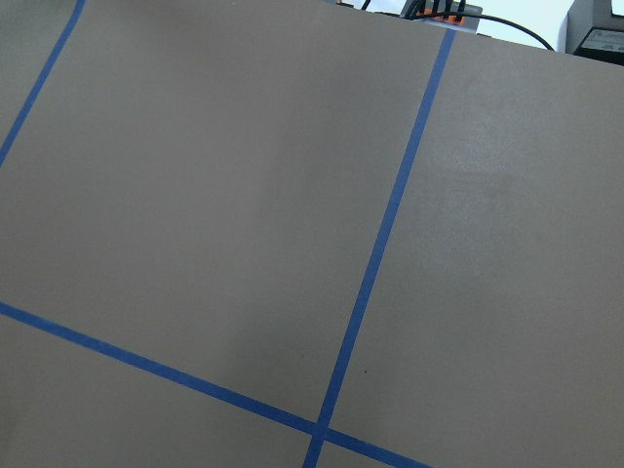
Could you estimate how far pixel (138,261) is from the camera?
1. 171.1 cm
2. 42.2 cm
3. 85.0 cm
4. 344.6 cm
2. 42.2 cm
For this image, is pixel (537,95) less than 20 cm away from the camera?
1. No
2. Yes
1. No
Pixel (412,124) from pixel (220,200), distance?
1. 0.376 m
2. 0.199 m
2. 0.199 m
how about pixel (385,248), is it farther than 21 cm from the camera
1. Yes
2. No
1. Yes
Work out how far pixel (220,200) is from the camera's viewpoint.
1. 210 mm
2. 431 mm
2. 431 mm
